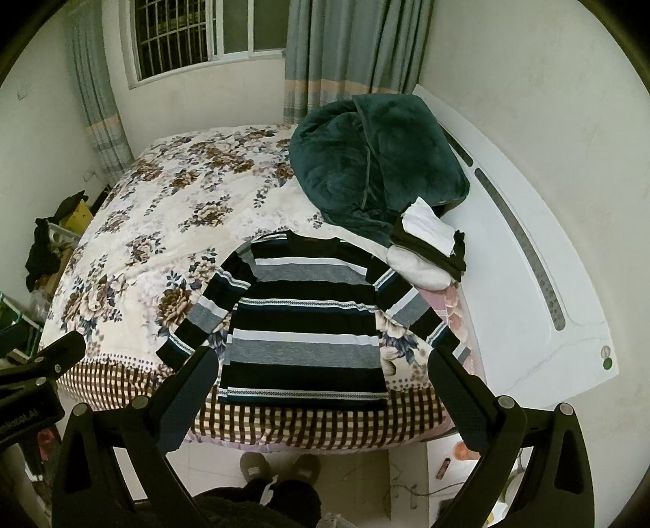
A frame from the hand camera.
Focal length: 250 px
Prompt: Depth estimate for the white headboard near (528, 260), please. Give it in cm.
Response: approx. 63.8 centimetres

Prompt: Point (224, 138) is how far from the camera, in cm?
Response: approx. 145.8 centimetres

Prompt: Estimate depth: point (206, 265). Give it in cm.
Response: approx. 87.9 centimetres

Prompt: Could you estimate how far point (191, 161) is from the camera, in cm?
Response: approx. 129.0 centimetres

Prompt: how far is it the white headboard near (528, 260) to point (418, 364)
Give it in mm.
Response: approx. 512 millimetres

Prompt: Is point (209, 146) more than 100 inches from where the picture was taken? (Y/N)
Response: N

